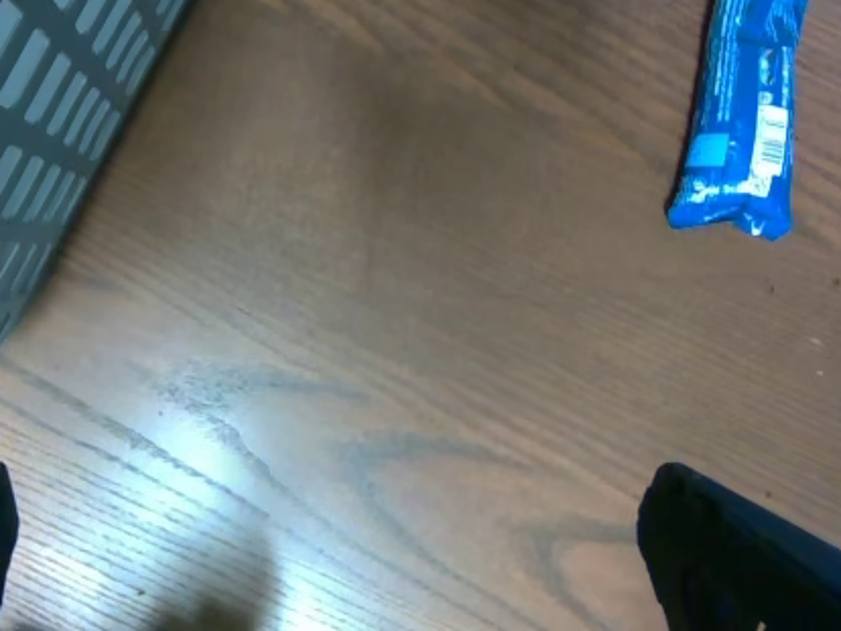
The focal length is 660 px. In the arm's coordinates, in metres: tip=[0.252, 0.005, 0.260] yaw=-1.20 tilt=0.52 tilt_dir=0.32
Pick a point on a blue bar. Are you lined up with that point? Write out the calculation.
Blue bar: pixel (752, 65)
Spot straight below the gripper: (305, 357)
Gap right in the picture ≈ 0.237 m
Gap up in the picture ≈ 0.159 m
Picture right, in the arm's axes = (cos(yaw), sin(yaw)) = (cos(-1.20), sin(-1.20)) = (0.362, -0.932)
Picture up, in the arm's axes = (-sin(yaw), cos(yaw)) = (0.932, 0.362)
Move = gap right × picture right + gap up × picture up = 0.237 × (0.362, -0.932) + 0.159 × (0.932, 0.362) = (0.234, -0.163) m
Goal = tip + move = (0.252, 0.005) + (0.234, -0.163) = (0.486, -0.158) m
Distance to move = √(0.234² + (-0.163)²) = 0.285 m
Lined up (within 0.02 m)? 0.285 ≥ 0.02, so no
